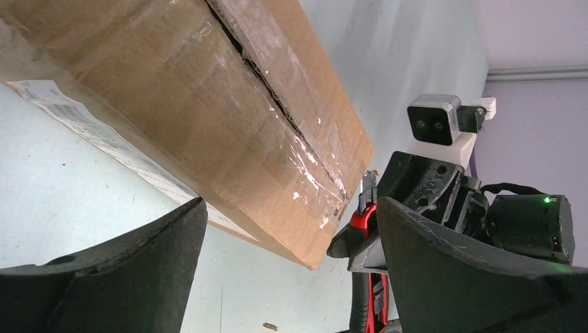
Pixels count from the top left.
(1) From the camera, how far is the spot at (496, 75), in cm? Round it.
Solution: 87 centimetres
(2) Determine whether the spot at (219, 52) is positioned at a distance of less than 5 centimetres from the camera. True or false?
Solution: False
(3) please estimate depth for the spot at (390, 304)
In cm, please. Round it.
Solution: 27 centimetres
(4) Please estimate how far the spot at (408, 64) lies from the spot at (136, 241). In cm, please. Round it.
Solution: 50 centimetres
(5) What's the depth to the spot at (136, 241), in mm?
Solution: 89 millimetres
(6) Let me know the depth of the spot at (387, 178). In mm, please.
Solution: 278 millimetres
